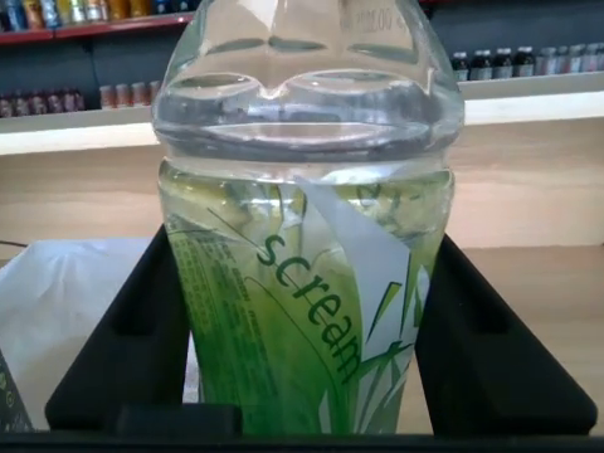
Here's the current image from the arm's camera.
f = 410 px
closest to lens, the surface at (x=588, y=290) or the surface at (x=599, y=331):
the surface at (x=599, y=331)
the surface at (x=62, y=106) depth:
1.46 m
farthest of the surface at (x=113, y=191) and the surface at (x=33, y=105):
the surface at (x=33, y=105)
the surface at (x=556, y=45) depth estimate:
1.65 m
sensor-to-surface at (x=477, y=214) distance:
0.45 m
